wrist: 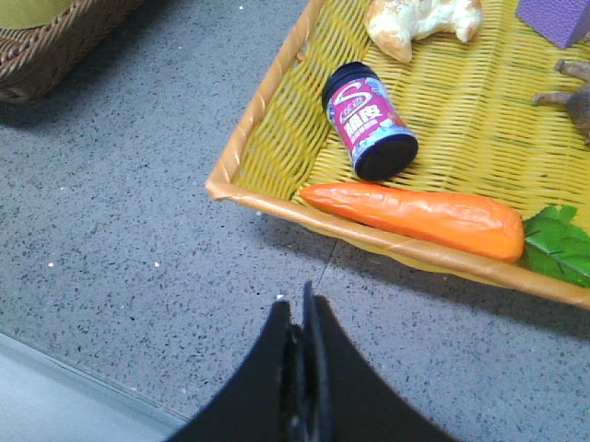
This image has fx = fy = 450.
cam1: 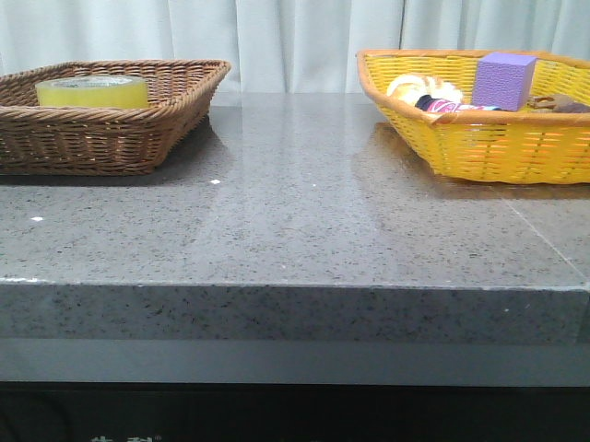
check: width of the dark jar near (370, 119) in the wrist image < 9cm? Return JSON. {"value": true}
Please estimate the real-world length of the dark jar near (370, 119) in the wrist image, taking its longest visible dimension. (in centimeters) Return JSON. {"value_cm": 8.8}
